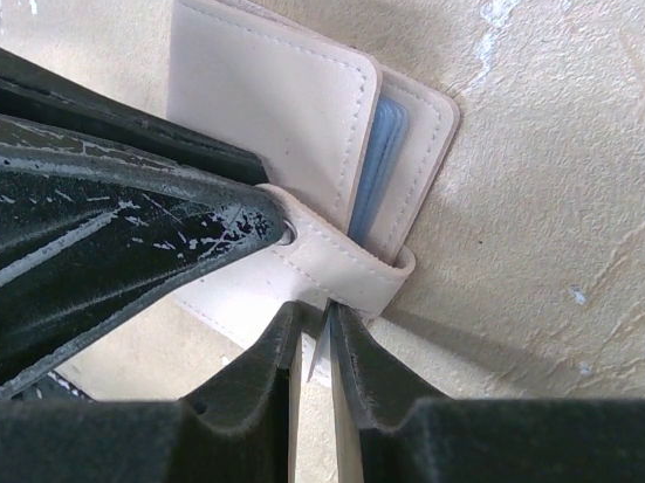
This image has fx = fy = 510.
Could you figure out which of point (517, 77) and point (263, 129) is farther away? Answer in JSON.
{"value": "point (263, 129)"}
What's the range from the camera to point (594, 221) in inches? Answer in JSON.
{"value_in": 4.3}
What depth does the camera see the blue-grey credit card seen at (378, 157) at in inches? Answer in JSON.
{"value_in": 5.1}
